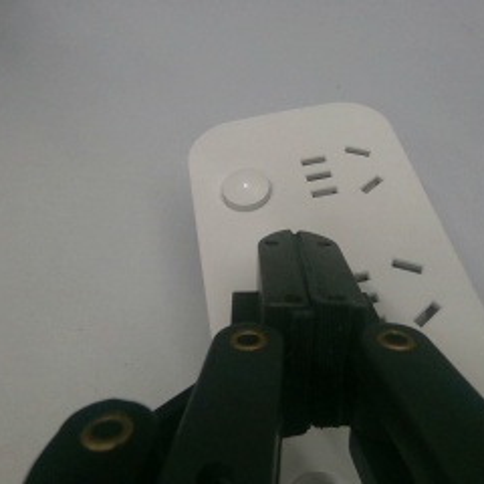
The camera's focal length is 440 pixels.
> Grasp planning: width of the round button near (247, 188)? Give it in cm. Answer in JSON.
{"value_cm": 1.4}
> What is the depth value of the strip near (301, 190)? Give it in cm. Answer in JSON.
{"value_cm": 13.4}
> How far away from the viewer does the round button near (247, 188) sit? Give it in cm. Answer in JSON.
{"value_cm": 13.4}
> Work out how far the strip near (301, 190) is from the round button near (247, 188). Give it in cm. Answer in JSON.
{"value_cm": 1.7}
